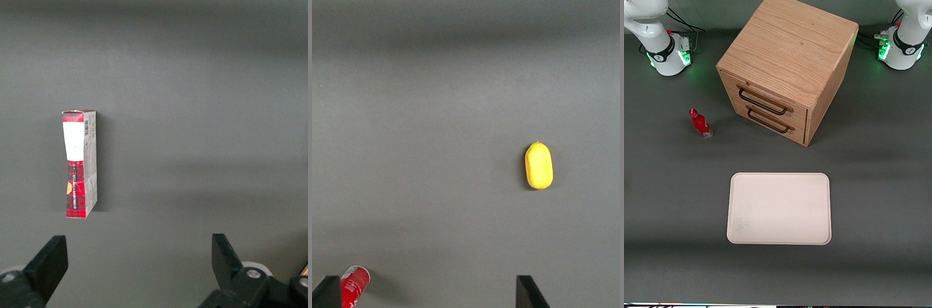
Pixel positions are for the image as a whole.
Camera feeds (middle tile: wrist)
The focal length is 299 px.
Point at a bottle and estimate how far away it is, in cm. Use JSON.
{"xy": [352, 291], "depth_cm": 53.9}
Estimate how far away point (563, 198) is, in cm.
58.9
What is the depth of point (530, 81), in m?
0.555
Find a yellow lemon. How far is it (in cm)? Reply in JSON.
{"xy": [539, 164], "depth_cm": 52.5}
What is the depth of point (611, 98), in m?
0.558
